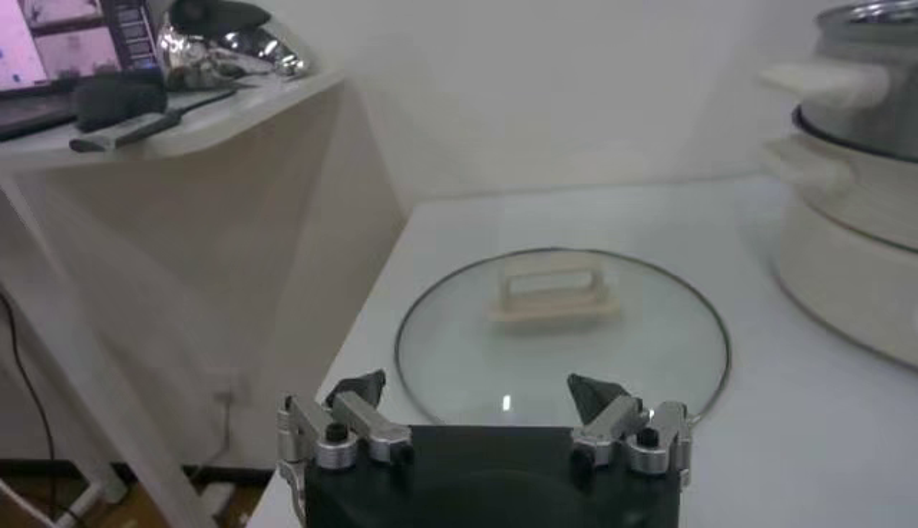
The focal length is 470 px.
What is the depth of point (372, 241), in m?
0.773
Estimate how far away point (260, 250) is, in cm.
81.4
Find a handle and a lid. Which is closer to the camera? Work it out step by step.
Handle: pixel (811, 171), depth ≈ 32.5 cm
Lid: pixel (537, 316), depth ≈ 39.2 cm
Depths: 32.5 < 39.2
Closer to the camera: handle
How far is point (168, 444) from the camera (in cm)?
115.5
